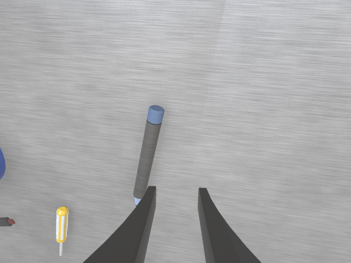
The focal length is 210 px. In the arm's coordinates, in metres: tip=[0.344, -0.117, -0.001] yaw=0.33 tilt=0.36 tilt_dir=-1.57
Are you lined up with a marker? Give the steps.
Marker: at (148, 151)
Where the gripper would land: (184, 158)
Error right in the image: about -0.030 m
Error up in the image: about 0.012 m
Image right, in the arm's axes = (cos(yaw), sin(yaw)) = (cos(0.33), sin(0.33)) = (0.946, 0.324)
Image up, in the arm's axes = (-sin(yaw), cos(yaw)) = (-0.324, 0.946)
Move = error right * image right + error up * image up = -0.030 * (0.946, 0.324) + 0.012 * (-0.324, 0.946) = (-0.032, 0.002) m
Goal = tip + move = (0.344, -0.117) + (-0.032, 0.002) = (0.312, -0.115) m
Distance to move = sqrt((-0.032)^2 + 0.002^2) = 0.032 m
Lined up (within 0.02 m)? 0.032 >= 0.02, so no
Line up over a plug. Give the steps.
Plug: at (6, 222)
Where the gripper would land: (184, 158)
Error right in the image: about -0.229 m
Error up in the image: about -0.129 m
Image right, in the arm's axes = (cos(yaw), sin(yaw)) = (cos(0.33), sin(0.33)) = (0.946, 0.324)
Image up, in the arm's axes = (-sin(yaw), cos(yaw)) = (-0.324, 0.946)
Move = error right * image right + error up * image up = -0.229 * (0.946, 0.324) + (-0.129) * (-0.324, 0.946) = (-0.175, -0.196) m
Goal = tip + move = (0.344, -0.117) + (-0.175, -0.196) = (0.169, -0.313) m
Distance to move = sqrt((-0.175)^2 + (-0.196)^2) = 0.263 m
Lined up to begin with (within 0.02 m)? 0.263 >= 0.02, so no
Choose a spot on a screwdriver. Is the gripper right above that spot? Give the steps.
Screwdriver: at (62, 225)
Where the gripper would land: (184, 158)
Error right in the image: about -0.139 m
Error up in the image: about -0.108 m
Image right, in the arm's axes = (cos(yaw), sin(yaw)) = (cos(0.33), sin(0.33)) = (0.946, 0.324)
Image up, in the arm's axes = (-sin(yaw), cos(yaw)) = (-0.324, 0.946)
Move = error right * image right + error up * image up = -0.139 * (0.946, 0.324) + (-0.108) * (-0.324, 0.946) = (-0.097, -0.147) m
Goal = tip + move = (0.344, -0.117) + (-0.097, -0.147) = (0.247, -0.264) m
Distance to move = sqrt((-0.097)^2 + (-0.147)^2) = 0.176 m
Lined up (within 0.02 m)? 0.176 >= 0.02, so no
